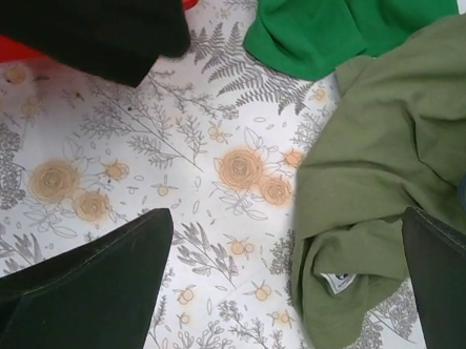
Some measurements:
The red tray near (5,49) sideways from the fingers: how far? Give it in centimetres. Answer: left by 26.5 cm
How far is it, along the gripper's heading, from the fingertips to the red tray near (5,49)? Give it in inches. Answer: 9.6 in
